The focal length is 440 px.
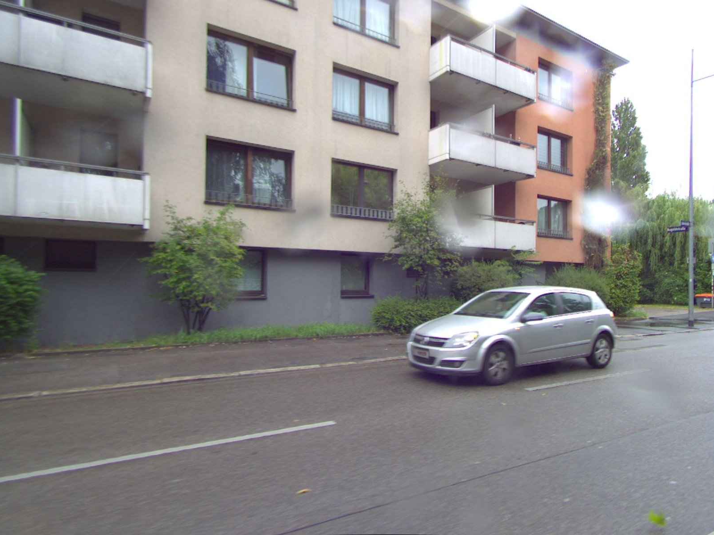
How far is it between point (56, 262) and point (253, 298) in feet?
14.6

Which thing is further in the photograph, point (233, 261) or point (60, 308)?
point (233, 261)

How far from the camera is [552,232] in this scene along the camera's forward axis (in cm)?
1858

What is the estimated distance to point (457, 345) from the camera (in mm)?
6693

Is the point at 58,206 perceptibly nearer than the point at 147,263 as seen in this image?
Yes

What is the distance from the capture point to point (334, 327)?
11.8 metres

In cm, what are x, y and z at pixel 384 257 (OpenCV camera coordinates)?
(92, -30, 1437)

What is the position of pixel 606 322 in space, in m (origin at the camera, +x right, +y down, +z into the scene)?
(4.64, 0.98, 7.86)

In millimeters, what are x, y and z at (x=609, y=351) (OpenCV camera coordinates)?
(4731, 1504, 7919)

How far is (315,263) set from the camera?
13.2 metres

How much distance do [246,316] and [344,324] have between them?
2.68 m

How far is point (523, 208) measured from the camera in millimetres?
17314

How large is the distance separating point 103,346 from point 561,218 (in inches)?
702

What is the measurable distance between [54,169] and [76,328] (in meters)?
3.44

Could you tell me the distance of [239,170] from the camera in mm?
12275

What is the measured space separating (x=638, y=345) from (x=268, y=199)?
33.6ft

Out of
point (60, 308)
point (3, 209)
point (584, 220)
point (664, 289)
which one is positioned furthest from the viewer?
point (664, 289)

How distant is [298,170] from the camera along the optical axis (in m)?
12.6

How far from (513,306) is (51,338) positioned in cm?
979

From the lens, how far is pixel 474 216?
14682 mm

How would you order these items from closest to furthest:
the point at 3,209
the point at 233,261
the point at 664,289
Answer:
1. the point at 3,209
2. the point at 233,261
3. the point at 664,289

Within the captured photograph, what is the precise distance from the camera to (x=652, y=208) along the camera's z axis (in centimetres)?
2834

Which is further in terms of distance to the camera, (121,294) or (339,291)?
(339,291)
